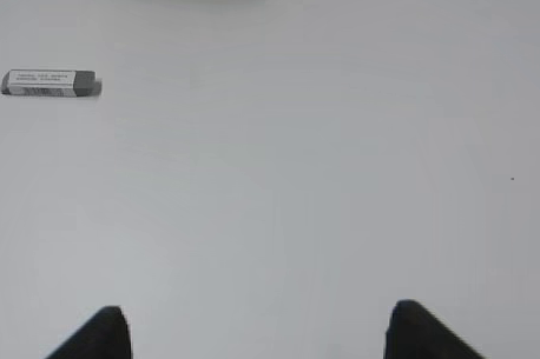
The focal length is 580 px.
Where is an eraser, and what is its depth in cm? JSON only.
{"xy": [51, 82], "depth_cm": 38.9}
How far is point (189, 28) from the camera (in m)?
0.422
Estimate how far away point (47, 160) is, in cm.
37.2
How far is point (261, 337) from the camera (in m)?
0.323
